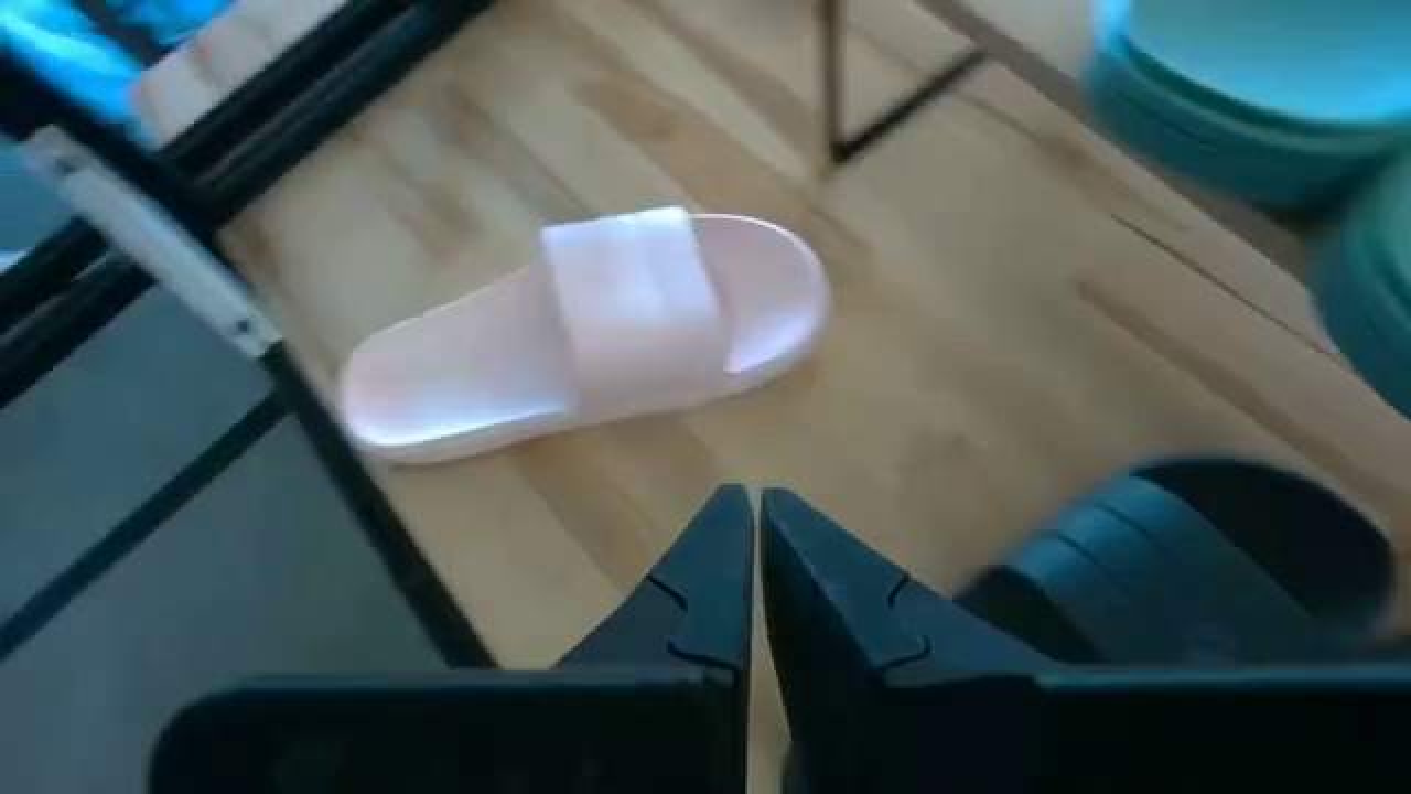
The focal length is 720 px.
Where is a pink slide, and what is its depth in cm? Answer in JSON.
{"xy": [669, 307], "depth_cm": 32.9}
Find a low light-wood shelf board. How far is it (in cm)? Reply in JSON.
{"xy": [1070, 334], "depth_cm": 33.7}
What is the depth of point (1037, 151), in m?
0.38
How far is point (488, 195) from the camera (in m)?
0.45
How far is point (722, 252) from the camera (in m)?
0.36
